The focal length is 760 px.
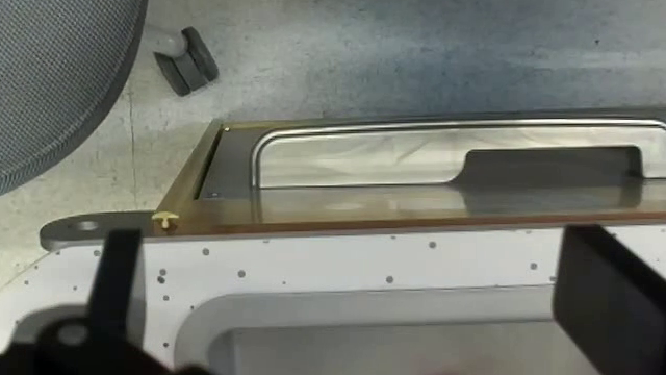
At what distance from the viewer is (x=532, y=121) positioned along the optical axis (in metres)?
0.463

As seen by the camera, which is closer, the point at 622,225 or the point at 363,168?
the point at 622,225

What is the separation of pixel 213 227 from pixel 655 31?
27.58 inches

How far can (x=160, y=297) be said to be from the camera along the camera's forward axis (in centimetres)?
32.4

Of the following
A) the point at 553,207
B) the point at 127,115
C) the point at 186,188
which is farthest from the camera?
the point at 127,115

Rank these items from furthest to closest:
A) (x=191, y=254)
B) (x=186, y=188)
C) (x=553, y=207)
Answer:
(x=186, y=188) → (x=553, y=207) → (x=191, y=254)

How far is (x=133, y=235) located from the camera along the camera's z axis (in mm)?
148

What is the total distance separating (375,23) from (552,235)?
564 mm

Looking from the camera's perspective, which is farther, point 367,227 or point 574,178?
point 574,178

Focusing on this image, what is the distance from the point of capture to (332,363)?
38.2 centimetres

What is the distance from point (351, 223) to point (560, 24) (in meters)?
0.615

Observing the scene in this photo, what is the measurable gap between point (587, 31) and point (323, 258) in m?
0.646

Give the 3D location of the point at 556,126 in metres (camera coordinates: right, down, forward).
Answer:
(0.126, -0.035, 0.460)

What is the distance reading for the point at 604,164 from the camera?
1.469ft

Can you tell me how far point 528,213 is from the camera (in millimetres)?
349

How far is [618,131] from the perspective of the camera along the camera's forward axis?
45.6 cm

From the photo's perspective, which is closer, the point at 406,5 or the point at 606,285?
the point at 606,285

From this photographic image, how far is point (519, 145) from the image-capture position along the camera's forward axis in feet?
1.484

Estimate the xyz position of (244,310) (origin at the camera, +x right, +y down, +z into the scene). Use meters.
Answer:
(-0.038, 0.052, 0.323)

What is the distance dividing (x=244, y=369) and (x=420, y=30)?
0.567 metres

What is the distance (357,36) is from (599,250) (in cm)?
72.2

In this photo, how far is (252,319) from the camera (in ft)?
1.060

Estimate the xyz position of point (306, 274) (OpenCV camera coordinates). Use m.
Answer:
(-0.012, 0.037, 0.327)
